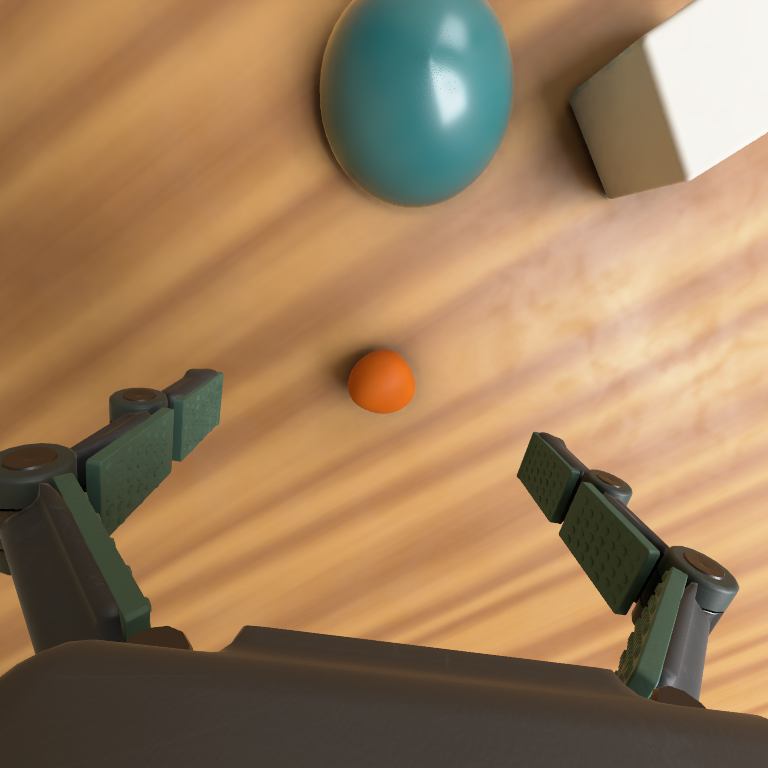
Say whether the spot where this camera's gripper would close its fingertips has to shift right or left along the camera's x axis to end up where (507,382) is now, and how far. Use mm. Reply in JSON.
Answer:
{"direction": "right", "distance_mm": 85}

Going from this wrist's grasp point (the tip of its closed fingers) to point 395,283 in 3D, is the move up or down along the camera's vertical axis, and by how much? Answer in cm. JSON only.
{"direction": "up", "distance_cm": 8.1}

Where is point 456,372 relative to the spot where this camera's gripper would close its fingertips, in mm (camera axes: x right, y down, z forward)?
(50, -27, 80)

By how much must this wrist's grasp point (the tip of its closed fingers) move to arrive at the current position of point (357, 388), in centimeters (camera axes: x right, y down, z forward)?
(-1.3, -1.7, 4.6)

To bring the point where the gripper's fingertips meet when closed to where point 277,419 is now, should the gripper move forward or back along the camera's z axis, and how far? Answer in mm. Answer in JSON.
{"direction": "forward", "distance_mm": 87}

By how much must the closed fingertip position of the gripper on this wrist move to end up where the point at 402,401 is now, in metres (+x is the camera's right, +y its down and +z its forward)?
(0.013, -0.009, 0.052)

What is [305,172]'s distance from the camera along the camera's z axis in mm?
209

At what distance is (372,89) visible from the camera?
16.4cm

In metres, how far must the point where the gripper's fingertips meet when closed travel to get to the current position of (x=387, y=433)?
0.10

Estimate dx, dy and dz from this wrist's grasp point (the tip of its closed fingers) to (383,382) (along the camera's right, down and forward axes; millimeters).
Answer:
(2, -20, 41)

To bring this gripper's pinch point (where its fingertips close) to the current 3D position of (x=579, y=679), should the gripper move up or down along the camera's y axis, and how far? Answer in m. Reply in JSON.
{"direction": "down", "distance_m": 0.020}

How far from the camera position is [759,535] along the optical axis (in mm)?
303

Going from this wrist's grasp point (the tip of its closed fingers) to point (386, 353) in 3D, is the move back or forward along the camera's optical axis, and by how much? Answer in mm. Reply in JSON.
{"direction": "forward", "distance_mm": 54}

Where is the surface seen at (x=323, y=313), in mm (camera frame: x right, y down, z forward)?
(-38, -44, 234)

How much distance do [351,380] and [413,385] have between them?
0.04 meters

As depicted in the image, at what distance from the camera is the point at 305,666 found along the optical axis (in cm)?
4.1

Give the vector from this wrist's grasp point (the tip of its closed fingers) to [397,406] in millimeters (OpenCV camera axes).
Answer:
(10, -6, 54)

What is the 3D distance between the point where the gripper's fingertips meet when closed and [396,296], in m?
0.10

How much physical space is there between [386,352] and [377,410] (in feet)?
0.11

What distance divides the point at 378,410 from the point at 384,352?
3.5 cm
